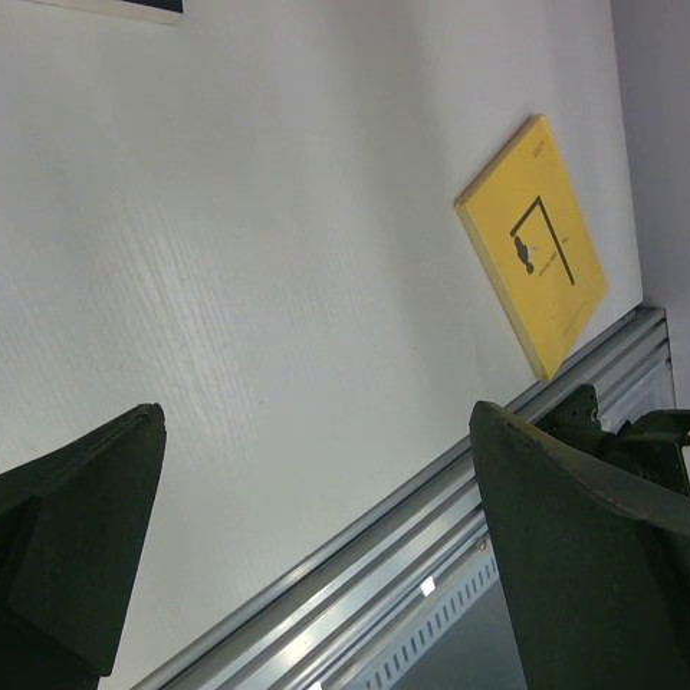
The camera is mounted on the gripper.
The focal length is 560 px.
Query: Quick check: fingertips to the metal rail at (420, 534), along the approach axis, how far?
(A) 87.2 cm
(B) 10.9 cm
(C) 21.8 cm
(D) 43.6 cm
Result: B
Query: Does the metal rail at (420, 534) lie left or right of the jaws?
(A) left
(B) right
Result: B
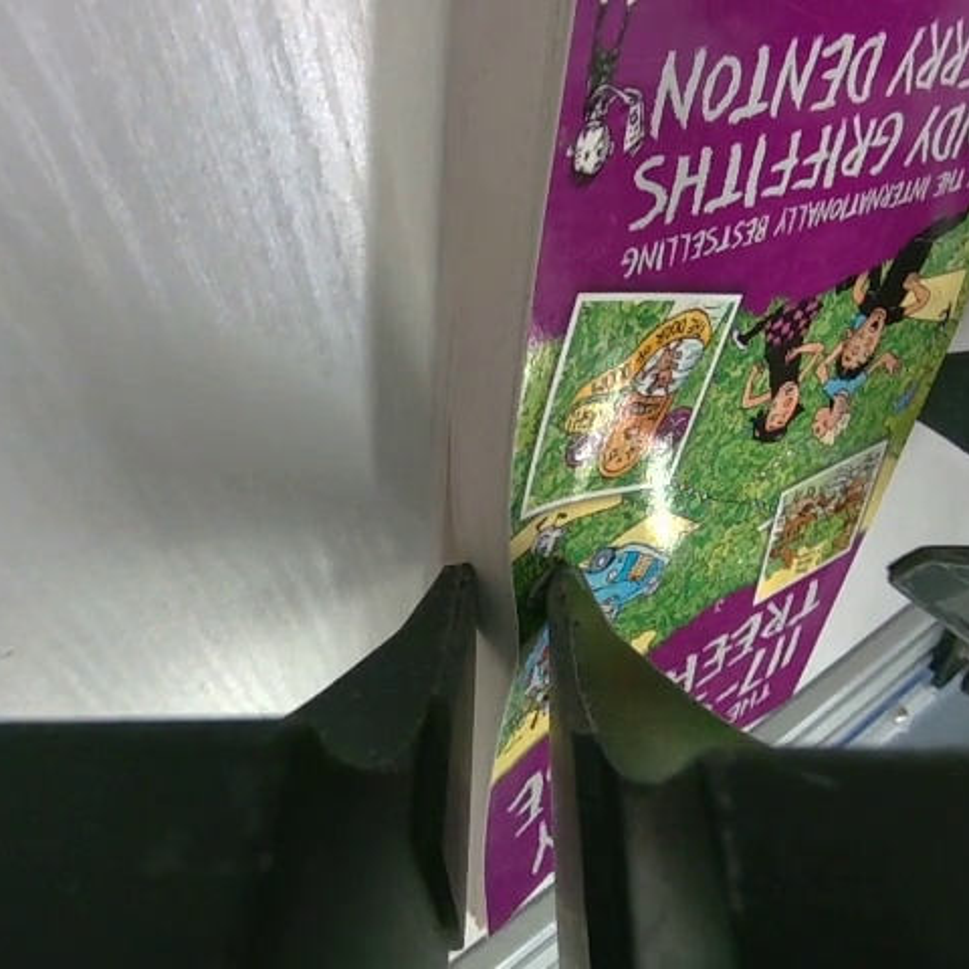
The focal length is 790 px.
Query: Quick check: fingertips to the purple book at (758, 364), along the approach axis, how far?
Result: 2.9 cm
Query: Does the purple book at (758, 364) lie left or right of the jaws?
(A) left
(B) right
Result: B
